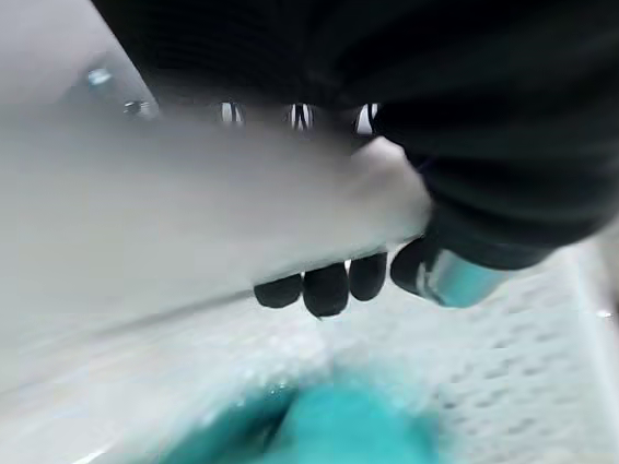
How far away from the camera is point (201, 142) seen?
0.218ft

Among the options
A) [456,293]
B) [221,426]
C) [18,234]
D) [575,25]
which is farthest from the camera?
[221,426]

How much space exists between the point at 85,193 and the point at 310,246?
0.050 meters

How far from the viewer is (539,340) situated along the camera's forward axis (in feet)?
0.614

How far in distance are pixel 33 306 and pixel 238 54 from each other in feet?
0.201

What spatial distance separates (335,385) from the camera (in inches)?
7.25

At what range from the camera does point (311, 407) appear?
0.165 meters

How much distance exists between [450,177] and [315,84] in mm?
32

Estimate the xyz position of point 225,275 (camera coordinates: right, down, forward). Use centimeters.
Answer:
(-2.0, 1.1, 8.2)

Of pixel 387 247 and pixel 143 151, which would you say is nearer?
pixel 143 151

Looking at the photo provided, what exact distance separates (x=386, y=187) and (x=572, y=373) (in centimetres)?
17.7

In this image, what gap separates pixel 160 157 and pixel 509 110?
0.058 metres

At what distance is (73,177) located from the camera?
63 mm

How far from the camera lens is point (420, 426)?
0.166m

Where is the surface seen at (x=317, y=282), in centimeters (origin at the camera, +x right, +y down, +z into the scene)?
(0.3, 1.9, 12.9)

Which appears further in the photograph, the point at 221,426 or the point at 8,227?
the point at 221,426

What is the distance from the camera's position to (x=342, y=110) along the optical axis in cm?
8.0

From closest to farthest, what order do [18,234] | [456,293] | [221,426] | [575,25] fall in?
[575,25], [18,234], [456,293], [221,426]

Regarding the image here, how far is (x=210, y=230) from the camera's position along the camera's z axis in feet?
0.250

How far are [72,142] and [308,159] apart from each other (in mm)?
47

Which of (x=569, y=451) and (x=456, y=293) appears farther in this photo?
(x=569, y=451)

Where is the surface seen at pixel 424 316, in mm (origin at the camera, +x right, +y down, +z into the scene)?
(74, 55, 218)

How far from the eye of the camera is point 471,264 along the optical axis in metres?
0.087
